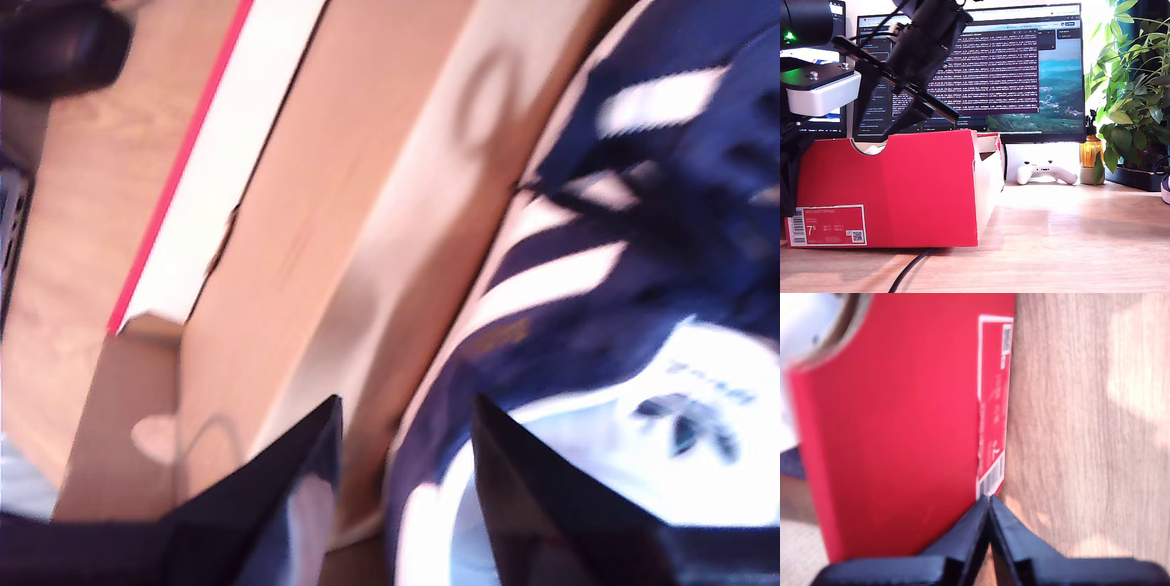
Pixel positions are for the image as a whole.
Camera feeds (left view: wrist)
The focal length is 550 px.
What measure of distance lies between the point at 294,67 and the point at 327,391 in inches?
8.65

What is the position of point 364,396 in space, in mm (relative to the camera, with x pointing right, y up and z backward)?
(-13, -40, -215)

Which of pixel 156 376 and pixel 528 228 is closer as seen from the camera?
pixel 528 228

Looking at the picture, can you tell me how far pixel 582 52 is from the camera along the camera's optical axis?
0.637 feet

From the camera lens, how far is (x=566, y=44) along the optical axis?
18.7 cm

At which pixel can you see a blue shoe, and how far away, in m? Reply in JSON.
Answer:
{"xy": [634, 307], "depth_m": 0.141}

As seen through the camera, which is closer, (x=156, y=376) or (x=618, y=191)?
(x=618, y=191)

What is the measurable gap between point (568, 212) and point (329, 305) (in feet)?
0.27

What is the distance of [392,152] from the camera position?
171 mm

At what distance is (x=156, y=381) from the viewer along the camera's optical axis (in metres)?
0.34

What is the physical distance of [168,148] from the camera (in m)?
0.41

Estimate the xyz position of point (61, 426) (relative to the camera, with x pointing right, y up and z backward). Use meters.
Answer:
(-0.260, -0.104, -0.432)

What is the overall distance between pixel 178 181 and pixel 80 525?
31.8 centimetres

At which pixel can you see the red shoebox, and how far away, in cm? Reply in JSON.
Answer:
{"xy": [184, 183], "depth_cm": 34.2}

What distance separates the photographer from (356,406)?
0.21 m

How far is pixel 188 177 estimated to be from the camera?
1.121 ft

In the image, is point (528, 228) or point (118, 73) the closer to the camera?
point (528, 228)

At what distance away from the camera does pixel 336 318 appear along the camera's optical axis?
0.19m

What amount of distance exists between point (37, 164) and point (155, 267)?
0.25 metres
